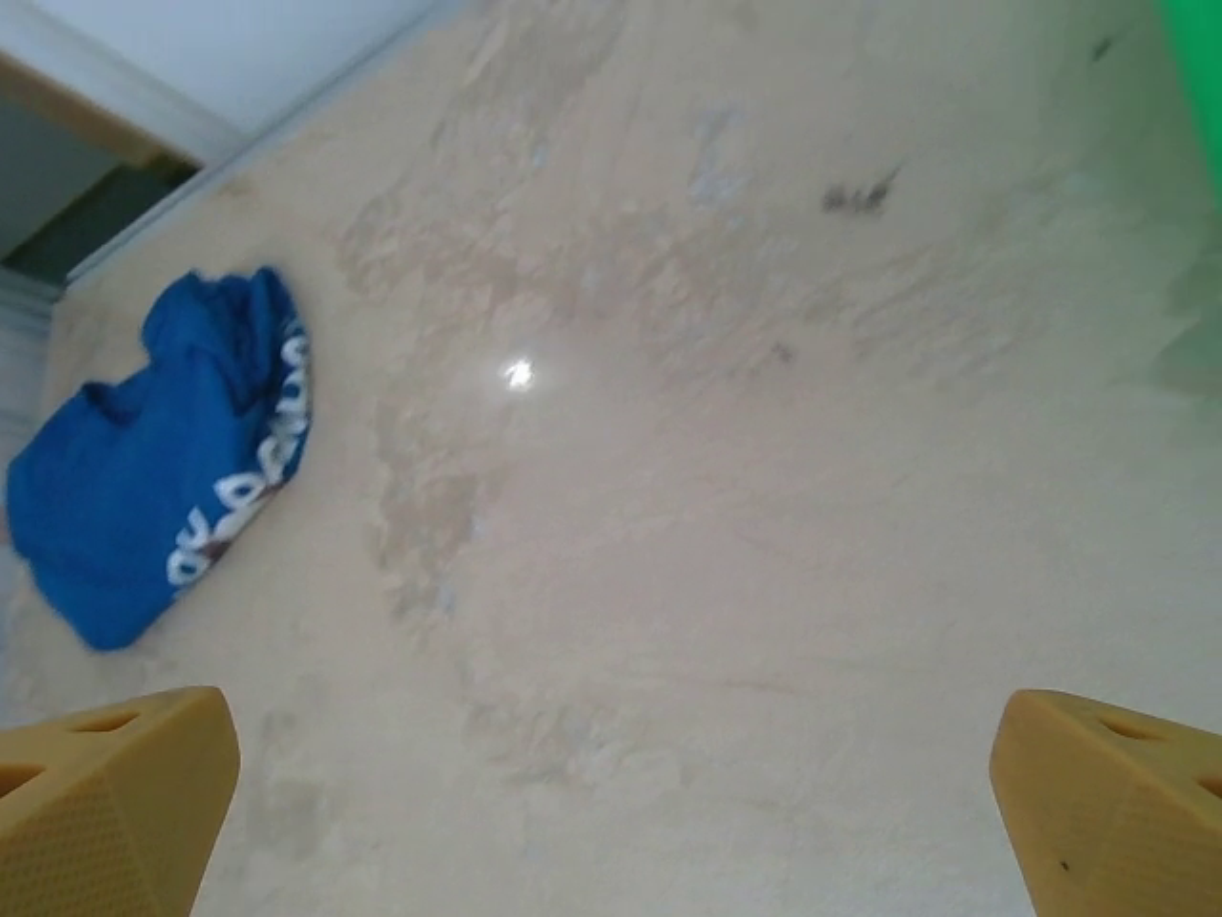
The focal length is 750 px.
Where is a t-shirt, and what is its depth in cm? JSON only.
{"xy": [155, 469], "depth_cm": 49.4}
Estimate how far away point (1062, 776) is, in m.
0.081
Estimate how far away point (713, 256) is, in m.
0.359
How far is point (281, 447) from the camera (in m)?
0.486
